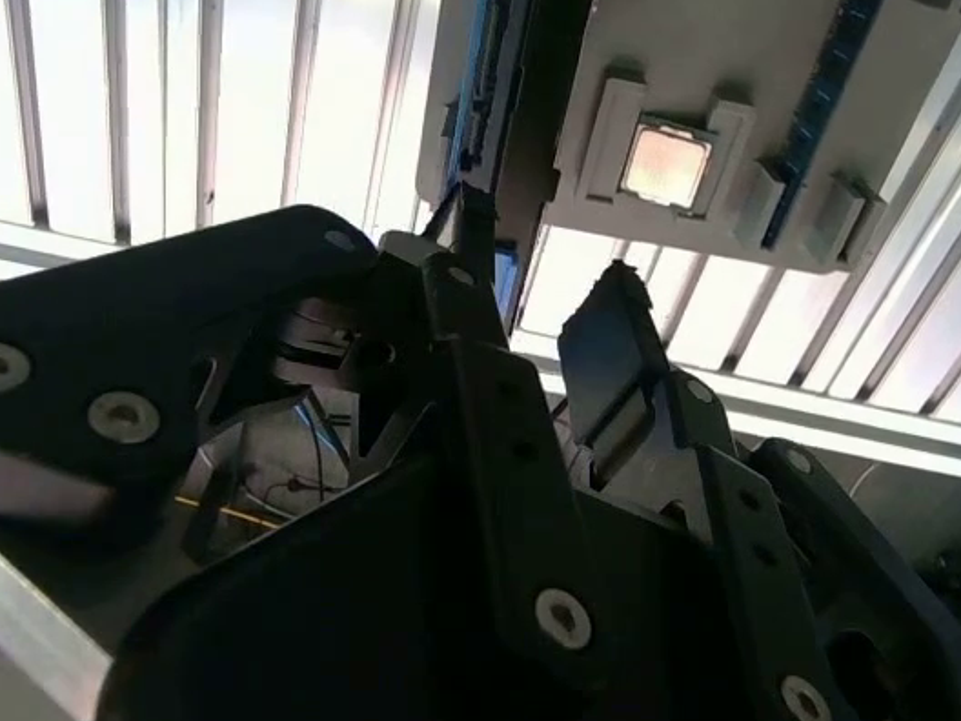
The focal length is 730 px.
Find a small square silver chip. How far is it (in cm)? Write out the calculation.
Pixel: (663, 166)
Edges: (653, 202), (677, 131)
Size in the image = √((677 - 653)² + (202 - 131)²) = 75 px
Actual size ≈ 3.2 cm
Depth = focal length × actual size / size in the image = 730 × 3.2 / 75 = 31.1 cm
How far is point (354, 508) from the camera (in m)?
0.07
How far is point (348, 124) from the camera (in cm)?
32.5
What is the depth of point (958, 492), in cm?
148.5
